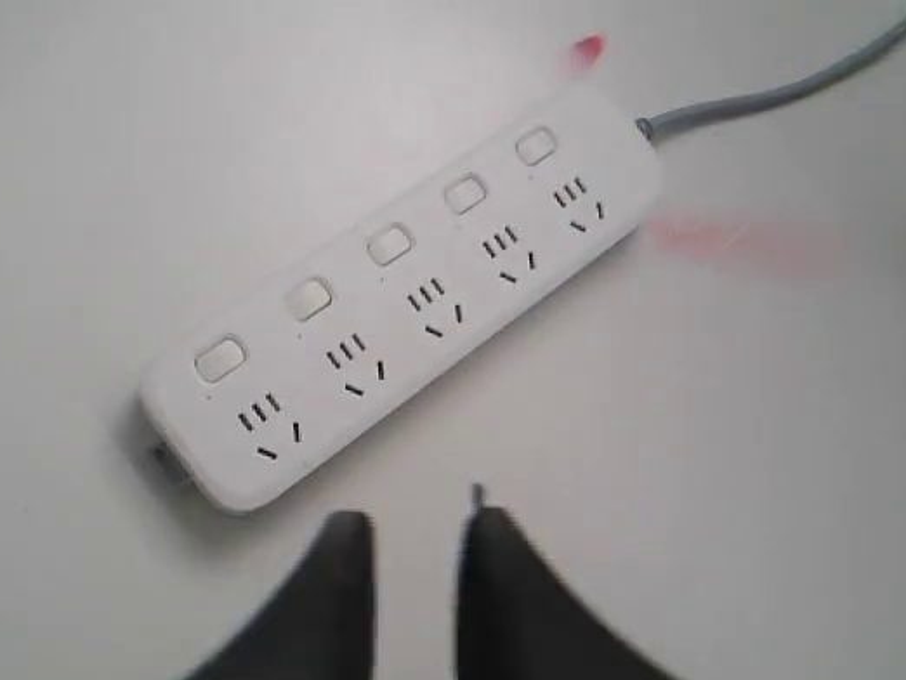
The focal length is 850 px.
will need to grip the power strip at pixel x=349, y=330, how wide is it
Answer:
The power strip at pixel x=349, y=330: about 0.070 m.
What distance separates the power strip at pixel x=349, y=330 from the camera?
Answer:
It's about 0.343 m away.
